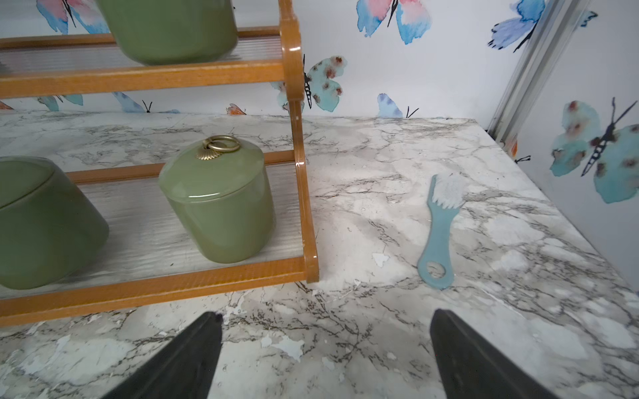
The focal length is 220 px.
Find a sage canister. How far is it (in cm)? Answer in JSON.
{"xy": [214, 180], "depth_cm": 14.9}
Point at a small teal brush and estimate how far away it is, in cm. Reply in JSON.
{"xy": [447, 187], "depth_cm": 29.5}
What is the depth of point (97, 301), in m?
0.166
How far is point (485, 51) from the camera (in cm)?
37.3
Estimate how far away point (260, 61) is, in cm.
12.2
